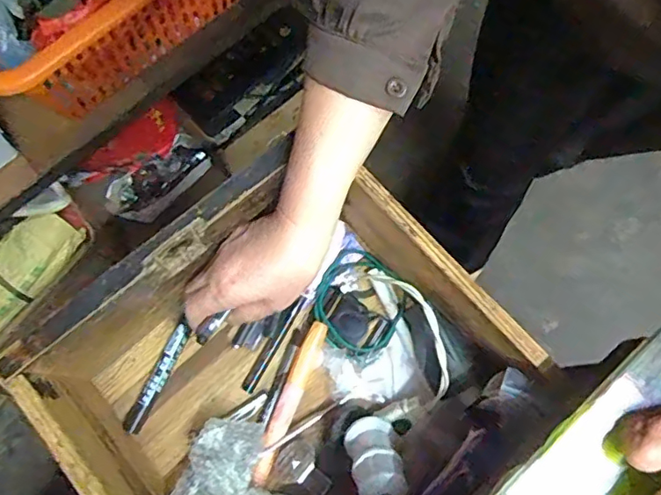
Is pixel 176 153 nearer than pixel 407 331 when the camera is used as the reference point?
No

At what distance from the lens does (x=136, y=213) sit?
3.590ft

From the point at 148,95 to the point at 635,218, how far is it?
995 mm

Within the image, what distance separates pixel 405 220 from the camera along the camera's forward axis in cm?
39.2

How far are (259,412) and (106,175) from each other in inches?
31.75

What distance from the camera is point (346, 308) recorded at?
0.47 meters

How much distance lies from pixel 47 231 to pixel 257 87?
42.0 centimetres

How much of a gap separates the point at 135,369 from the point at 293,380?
0.14m

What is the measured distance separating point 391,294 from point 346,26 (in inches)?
9.30

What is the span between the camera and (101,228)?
44.20 inches

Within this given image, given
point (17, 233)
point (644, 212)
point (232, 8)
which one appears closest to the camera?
point (232, 8)

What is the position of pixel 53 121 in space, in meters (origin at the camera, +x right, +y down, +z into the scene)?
(-0.378, -0.172, 0.736)

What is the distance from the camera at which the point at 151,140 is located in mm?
1083

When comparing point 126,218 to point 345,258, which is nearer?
point 345,258

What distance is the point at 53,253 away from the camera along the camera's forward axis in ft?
2.79

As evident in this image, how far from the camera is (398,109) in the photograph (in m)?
0.34

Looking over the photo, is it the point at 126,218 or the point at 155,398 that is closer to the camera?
the point at 155,398

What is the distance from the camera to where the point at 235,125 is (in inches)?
39.25

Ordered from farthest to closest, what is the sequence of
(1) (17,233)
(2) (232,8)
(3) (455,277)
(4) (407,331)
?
(1) (17,233), (2) (232,8), (4) (407,331), (3) (455,277)

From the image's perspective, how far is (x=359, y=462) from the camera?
15.46 inches

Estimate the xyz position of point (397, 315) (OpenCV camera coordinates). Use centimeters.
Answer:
(5.9, 6.0, 47.0)

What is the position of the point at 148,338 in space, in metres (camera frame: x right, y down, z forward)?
(-0.163, 0.081, 0.481)

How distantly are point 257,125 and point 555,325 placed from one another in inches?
29.13
